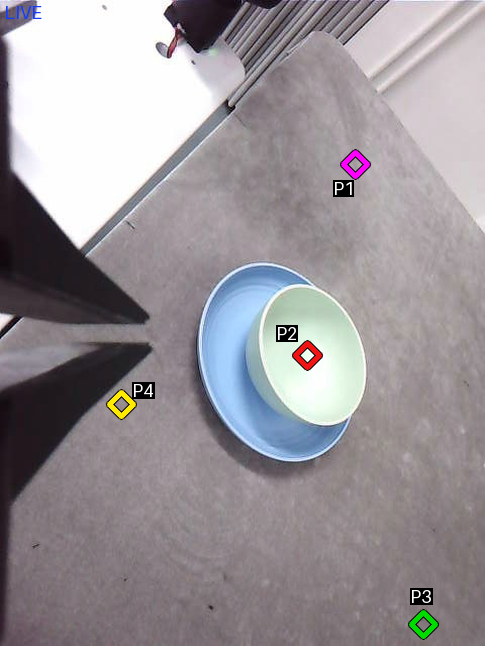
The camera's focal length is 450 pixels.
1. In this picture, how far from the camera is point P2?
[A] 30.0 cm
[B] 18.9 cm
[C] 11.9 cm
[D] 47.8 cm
[D]
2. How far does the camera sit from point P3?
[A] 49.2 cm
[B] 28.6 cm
[A]
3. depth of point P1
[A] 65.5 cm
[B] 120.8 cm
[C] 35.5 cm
[A]
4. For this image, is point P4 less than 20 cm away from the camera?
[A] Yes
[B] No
[B]
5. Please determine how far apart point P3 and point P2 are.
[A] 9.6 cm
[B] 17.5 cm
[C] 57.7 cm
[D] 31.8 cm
[D]
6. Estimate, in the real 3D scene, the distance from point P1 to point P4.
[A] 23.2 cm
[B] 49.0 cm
[B]
